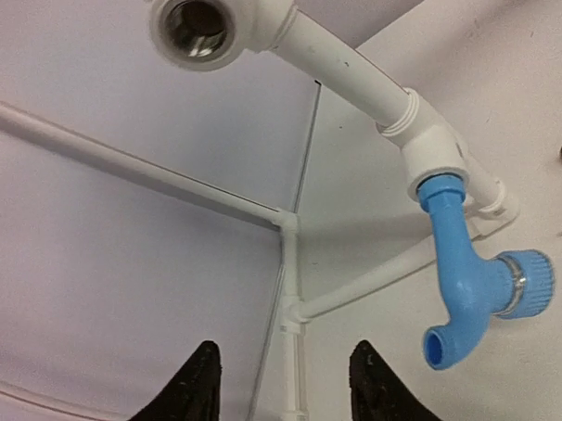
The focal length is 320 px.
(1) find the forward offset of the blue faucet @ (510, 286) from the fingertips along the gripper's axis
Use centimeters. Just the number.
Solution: 3.4
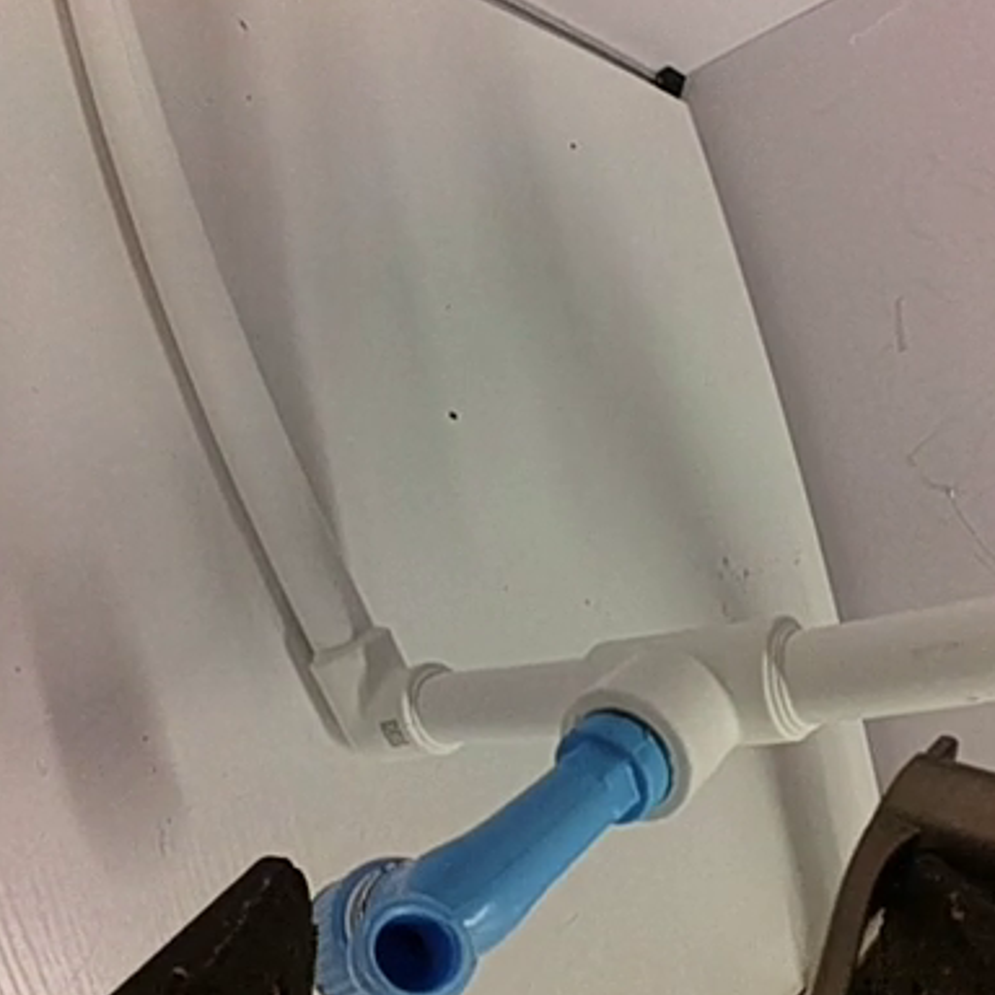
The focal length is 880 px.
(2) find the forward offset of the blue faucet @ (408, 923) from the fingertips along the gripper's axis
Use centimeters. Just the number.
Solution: 2.0
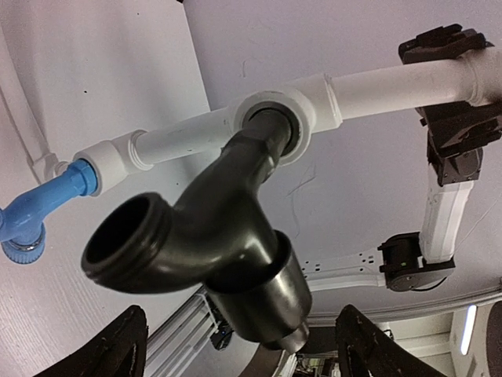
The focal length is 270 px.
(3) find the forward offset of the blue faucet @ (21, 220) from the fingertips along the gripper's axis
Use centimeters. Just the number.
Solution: 3.6
